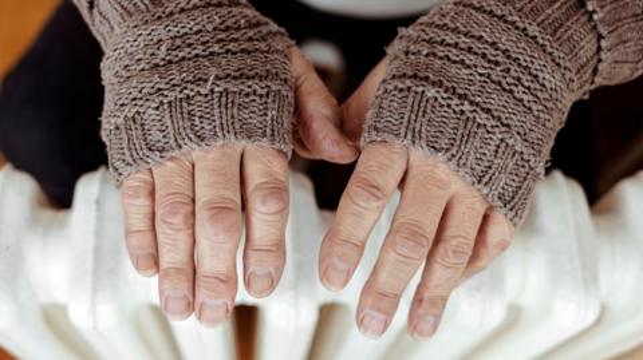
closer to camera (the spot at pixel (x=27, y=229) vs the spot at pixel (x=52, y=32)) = spot at pixel (x=27, y=229)
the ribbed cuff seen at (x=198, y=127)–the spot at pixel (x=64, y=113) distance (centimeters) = 24
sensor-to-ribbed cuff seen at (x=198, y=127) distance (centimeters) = 61
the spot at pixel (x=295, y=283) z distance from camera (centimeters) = 68
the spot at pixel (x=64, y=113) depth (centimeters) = 82
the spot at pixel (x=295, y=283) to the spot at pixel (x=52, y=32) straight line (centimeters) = 29
